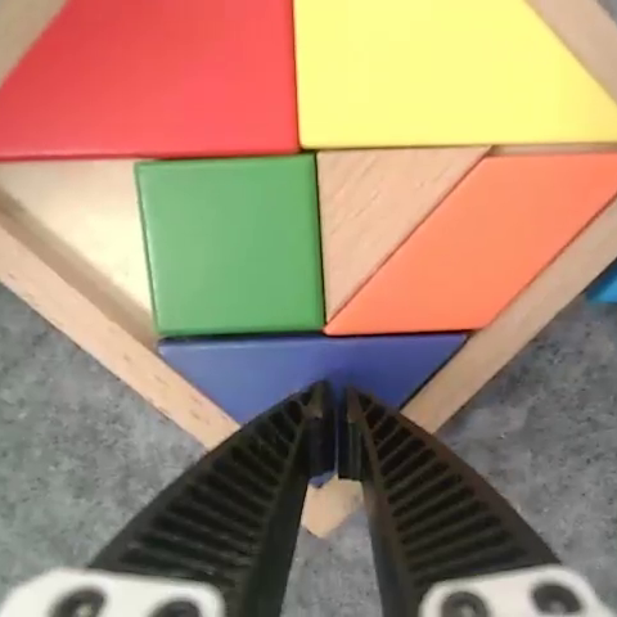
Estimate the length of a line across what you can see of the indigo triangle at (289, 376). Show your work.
Real size ≈ 5.2 cm
Endpoints: (192, 381), (437, 369)
Size in the image = √((437 - 192)² + (381 - 369)²) = 245 px
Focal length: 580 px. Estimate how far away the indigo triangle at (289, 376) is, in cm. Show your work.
Distance = focal length × real size / size in the image = 580 × 5.2 / 245 = 12.3 cm
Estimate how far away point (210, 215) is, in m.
0.12
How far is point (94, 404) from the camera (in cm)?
13.4
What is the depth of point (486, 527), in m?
0.09
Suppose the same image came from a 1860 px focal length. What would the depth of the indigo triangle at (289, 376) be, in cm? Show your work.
Distance = focal length × real size / size in the image = 1860 × 5.2 / 245 = 39.5 cm
